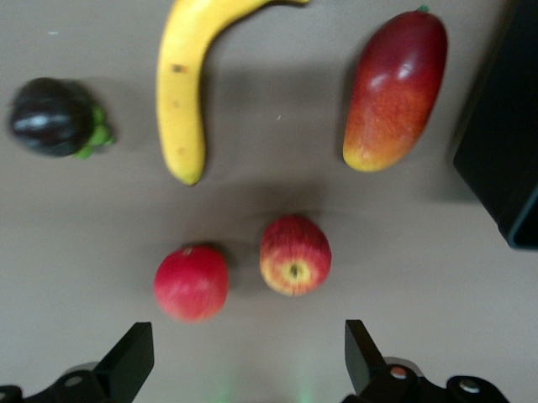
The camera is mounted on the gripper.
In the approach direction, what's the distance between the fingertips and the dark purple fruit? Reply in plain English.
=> About 3.6 in, forward only.
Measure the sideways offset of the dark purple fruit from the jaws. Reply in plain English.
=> Something like 6.2 in left.
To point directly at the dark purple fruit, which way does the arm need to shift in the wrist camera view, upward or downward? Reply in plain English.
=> In the picture, up.
